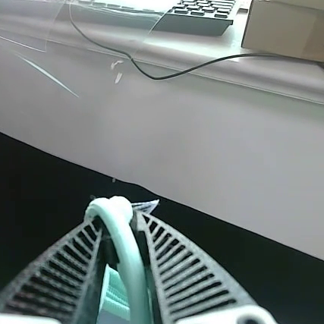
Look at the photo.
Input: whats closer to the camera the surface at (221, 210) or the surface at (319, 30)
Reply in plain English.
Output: The surface at (319, 30) is the nearer one.
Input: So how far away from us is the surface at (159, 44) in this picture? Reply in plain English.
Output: 42cm or so.
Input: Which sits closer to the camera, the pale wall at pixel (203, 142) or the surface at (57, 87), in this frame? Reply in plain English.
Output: I'd say the pale wall at pixel (203, 142).
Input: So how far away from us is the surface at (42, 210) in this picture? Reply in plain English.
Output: Looks like 57cm.
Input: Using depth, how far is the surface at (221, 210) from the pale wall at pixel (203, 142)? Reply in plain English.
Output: Straight line: 12cm.
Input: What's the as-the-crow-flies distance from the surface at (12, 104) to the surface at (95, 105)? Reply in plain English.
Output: 22cm
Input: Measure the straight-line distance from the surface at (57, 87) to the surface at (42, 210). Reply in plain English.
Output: About 21cm.
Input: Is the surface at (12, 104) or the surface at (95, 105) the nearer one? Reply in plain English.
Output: The surface at (95, 105) is the nearer one.
